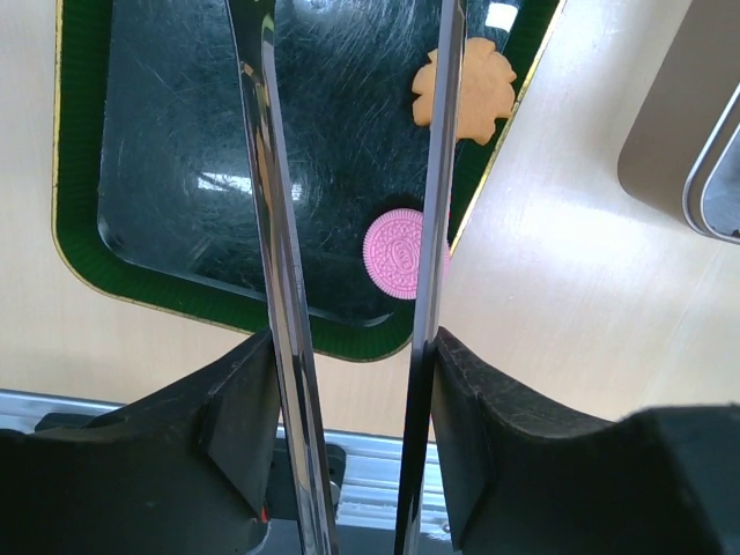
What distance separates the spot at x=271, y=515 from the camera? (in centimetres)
32.7cm
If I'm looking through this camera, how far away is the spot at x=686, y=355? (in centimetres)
27.2cm
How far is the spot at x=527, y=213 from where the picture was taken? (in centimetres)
22.9cm
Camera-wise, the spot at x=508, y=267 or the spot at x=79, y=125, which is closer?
the spot at x=79, y=125
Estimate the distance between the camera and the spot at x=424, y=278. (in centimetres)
10.9cm
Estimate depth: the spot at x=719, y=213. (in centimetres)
17.1cm
